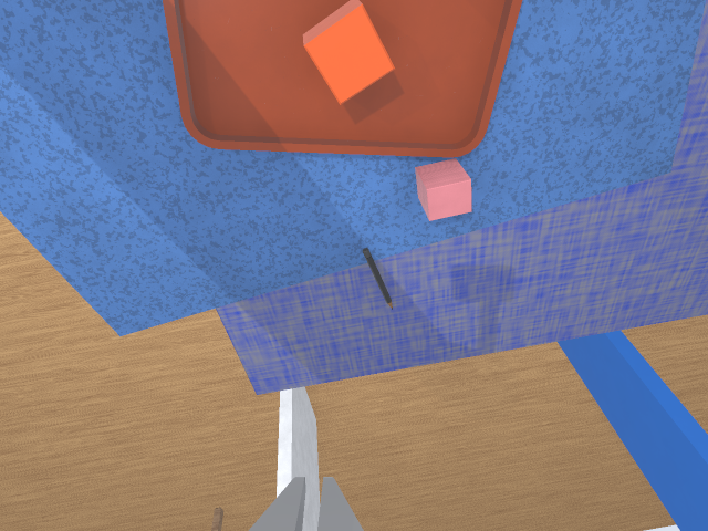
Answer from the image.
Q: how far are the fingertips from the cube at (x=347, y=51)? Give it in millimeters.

280 millimeters

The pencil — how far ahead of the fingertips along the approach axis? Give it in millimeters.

364 millimeters

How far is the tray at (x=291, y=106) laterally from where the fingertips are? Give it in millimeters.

44 millimeters left

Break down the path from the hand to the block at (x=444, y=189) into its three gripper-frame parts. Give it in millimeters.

91 millimeters right, 16 millimeters up, 295 millimeters forward

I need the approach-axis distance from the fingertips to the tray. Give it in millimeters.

307 millimeters

